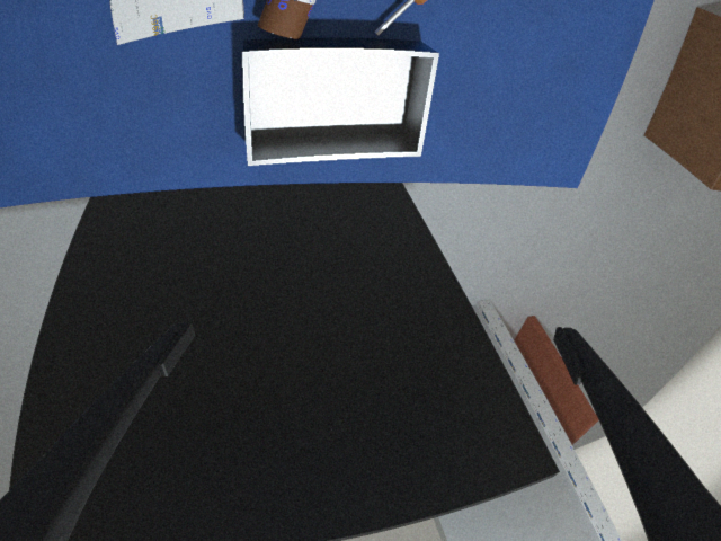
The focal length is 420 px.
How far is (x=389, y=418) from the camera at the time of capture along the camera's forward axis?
58.6 centimetres

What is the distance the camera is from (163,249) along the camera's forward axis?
0.78 metres

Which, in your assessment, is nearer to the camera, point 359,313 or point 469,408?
point 469,408

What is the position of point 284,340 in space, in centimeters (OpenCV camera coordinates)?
(-12.2, 11.2, 66.7)

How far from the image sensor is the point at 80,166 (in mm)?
311

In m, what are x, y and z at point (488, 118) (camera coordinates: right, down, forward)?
(0.121, -0.147, 0.379)

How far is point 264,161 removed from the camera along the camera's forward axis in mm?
318

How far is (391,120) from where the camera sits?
357 mm

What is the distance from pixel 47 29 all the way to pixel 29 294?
137.7cm

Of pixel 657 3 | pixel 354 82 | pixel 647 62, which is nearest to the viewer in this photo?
pixel 354 82

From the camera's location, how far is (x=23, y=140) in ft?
0.91

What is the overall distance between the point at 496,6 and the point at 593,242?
1.73 m

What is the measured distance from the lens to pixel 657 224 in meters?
1.78

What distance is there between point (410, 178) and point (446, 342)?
1.239 ft

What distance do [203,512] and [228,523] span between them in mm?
35

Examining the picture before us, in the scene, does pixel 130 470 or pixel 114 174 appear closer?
pixel 114 174

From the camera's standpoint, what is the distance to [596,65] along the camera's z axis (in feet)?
1.16
